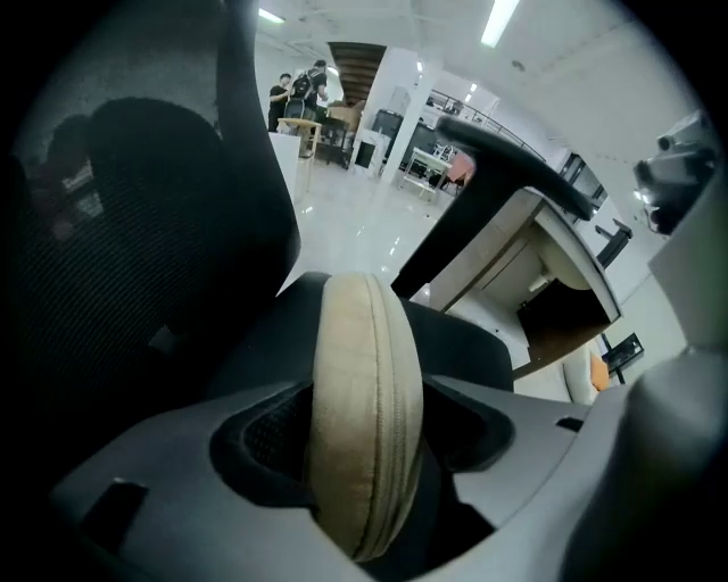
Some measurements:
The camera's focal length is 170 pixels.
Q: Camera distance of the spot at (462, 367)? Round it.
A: 23 cm
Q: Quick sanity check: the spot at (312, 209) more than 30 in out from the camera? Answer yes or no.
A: Yes
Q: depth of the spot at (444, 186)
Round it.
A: 298 cm
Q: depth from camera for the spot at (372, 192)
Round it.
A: 224 cm
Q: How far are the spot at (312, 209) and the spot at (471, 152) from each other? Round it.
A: 153 cm
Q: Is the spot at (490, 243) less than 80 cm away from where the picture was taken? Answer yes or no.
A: Yes
